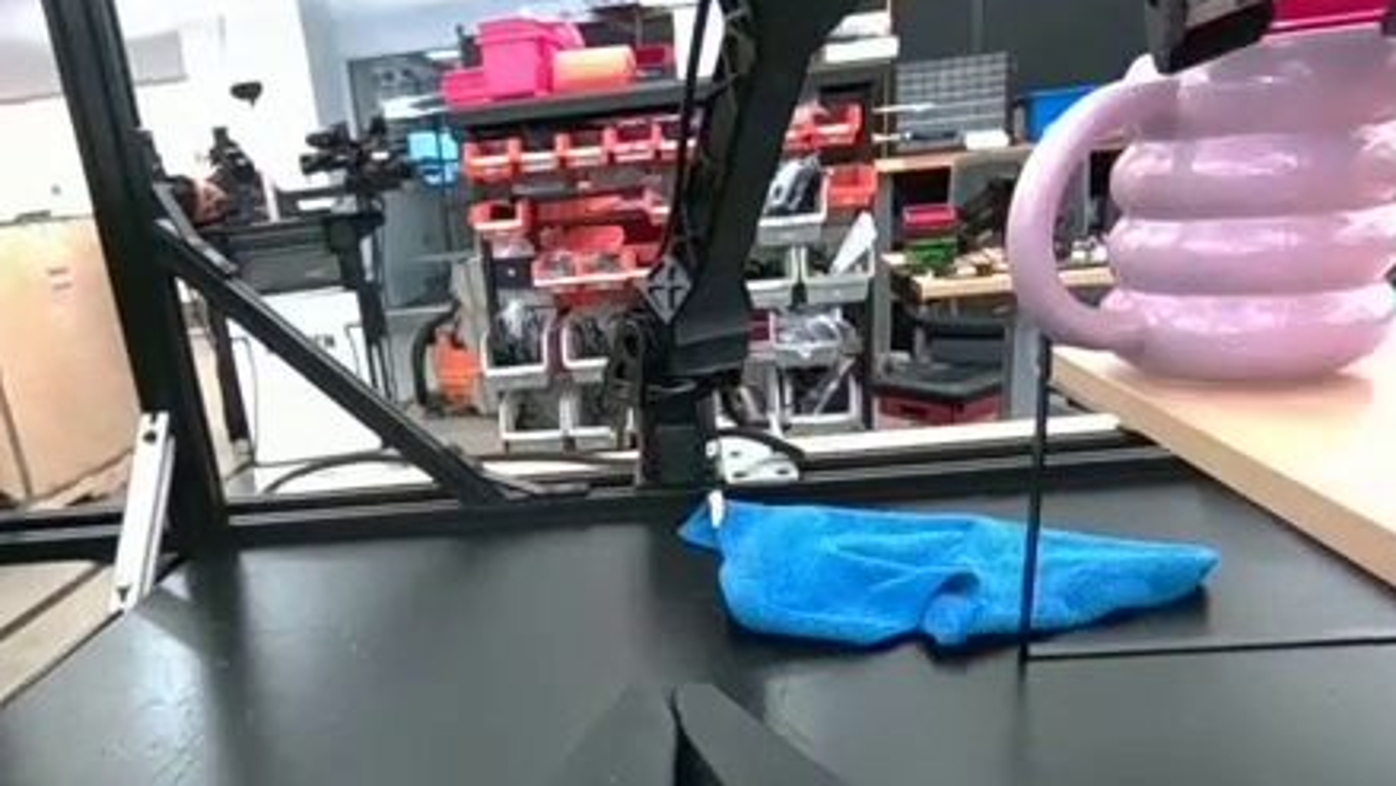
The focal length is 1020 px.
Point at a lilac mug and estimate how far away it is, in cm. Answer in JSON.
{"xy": [1270, 163], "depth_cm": 30.8}
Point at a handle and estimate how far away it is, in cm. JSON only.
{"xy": [1108, 116], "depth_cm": 32.1}
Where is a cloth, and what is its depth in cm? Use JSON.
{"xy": [860, 577], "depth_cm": 54.6}
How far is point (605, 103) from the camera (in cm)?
236.0
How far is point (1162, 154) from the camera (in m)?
0.327
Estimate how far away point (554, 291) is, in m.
2.455
